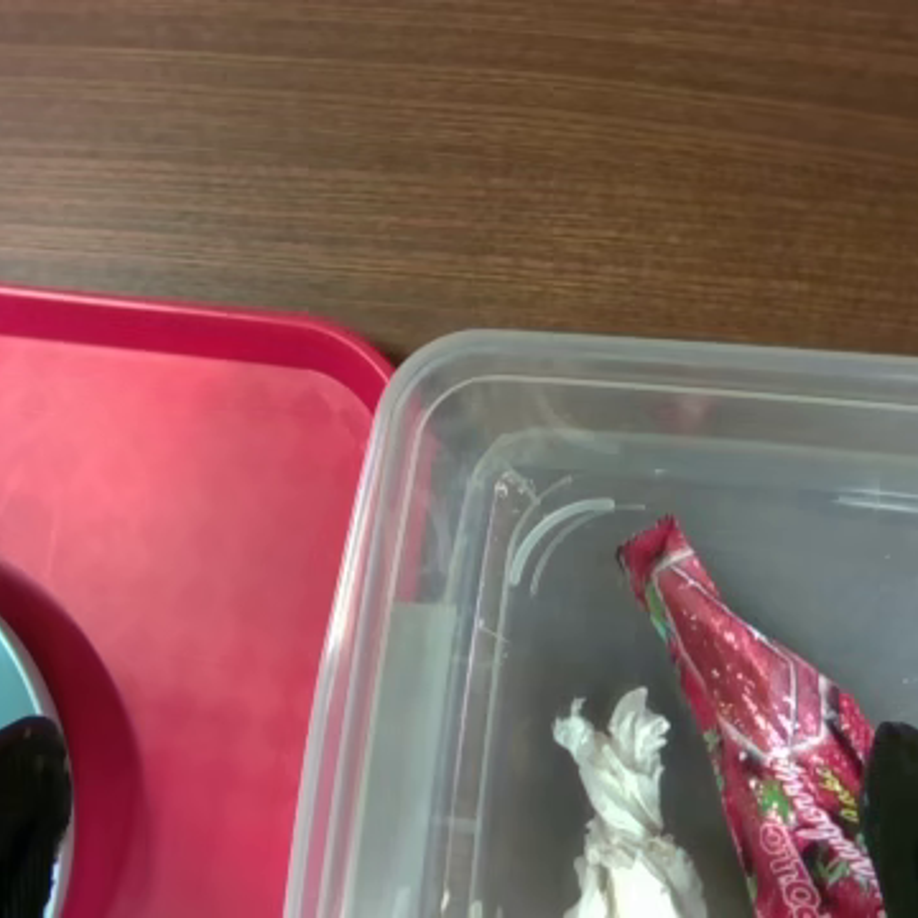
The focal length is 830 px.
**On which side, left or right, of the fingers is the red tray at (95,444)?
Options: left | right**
left

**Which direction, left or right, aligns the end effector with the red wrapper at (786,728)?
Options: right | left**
right

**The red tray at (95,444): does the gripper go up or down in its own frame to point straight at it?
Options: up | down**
down

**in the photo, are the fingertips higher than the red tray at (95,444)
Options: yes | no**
no

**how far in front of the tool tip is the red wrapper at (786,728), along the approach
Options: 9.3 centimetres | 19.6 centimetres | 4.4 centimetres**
9.3 centimetres

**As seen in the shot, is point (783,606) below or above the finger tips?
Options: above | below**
above

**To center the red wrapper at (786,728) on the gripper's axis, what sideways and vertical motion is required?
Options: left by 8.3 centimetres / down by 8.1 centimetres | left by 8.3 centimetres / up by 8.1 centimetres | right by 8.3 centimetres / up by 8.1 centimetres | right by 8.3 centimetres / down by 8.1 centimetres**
right by 8.3 centimetres / down by 8.1 centimetres

